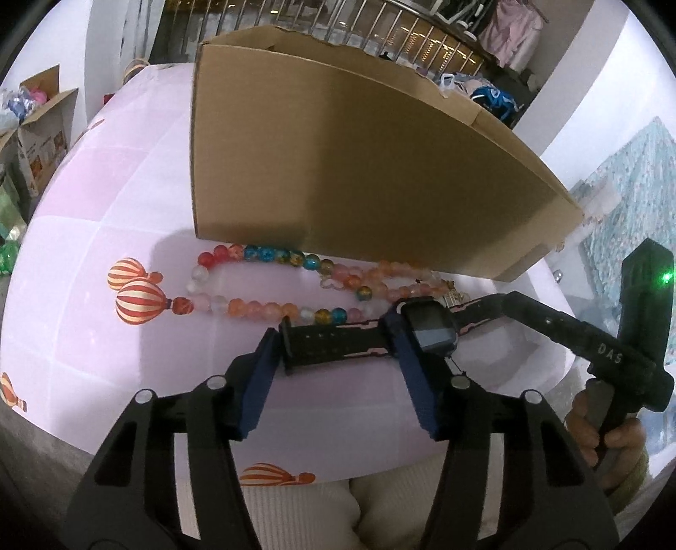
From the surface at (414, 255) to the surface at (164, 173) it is 20.5 cm.
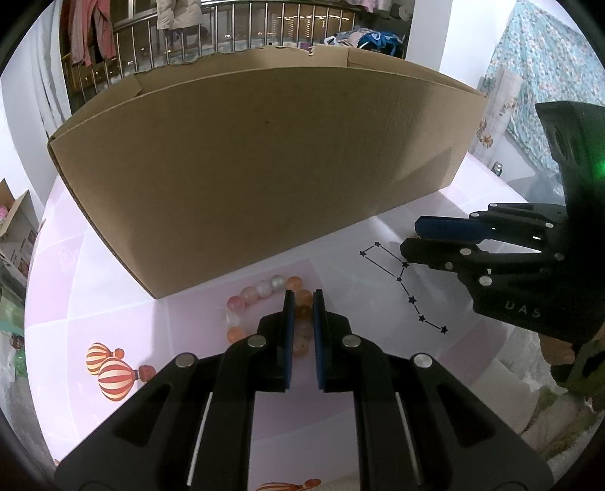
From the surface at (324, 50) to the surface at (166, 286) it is 33.4 cm.
